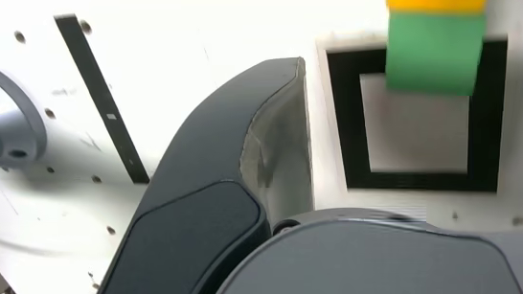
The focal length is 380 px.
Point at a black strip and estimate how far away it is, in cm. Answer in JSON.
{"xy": [72, 33], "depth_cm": 26.5}
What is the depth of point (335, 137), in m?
0.250
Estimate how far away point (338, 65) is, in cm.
22.6
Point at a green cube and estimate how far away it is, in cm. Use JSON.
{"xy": [432, 48], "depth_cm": 16.7}
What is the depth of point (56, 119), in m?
0.311
